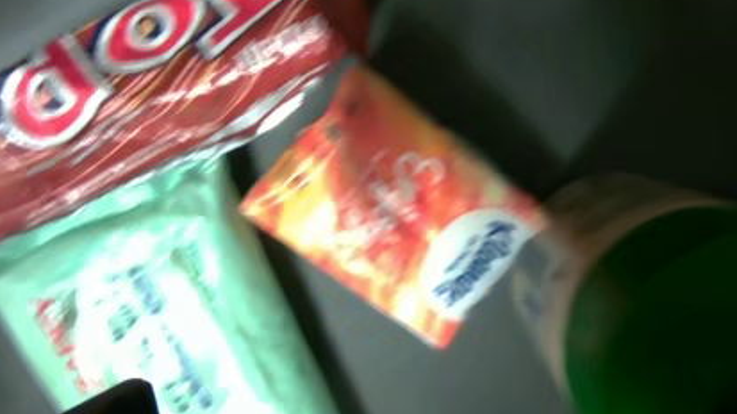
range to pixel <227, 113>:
6.4 inches
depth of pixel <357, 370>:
7.9 inches
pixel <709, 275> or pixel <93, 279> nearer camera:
pixel <709, 275>
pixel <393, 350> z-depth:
7.8 inches
